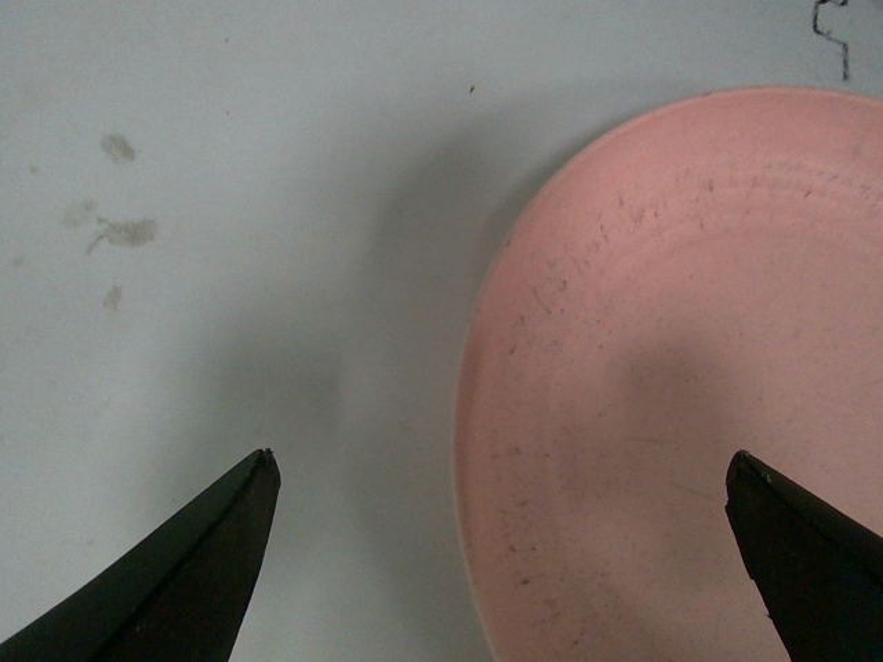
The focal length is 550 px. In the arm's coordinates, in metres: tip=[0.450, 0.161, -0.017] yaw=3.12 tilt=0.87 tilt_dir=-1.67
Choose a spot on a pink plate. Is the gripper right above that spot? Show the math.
Pink plate: at (679, 311)
Where the gripper would land: (455, 478)
Offset right in the picture ≈ 0.074 m
Offset up in the picture ≈ 0.055 m
Picture right, in the arm's axes = (cos(yaw), sin(yaw)) = (cos(3.12), sin(3.12)) = (-1.000, 0.022)
Picture up, in the arm's axes = (-sin(yaw), cos(yaw)) = (-0.022, -1.000)
Move = offset right × picture right + offset up × picture up = 0.074 × (-1.000, 0.022) + 0.055 × (-0.022, -1.000) = (-0.075, -0.053) m
Goal = tip + move = (0.450, 0.161) + (-0.075, -0.053) = (0.375, 0.108) m
Length of the move = √((-0.075)² + (-0.053)²) = 0.092 m
Lined up (within 0.02 m)? 0.092 ≥ 0.02, so no
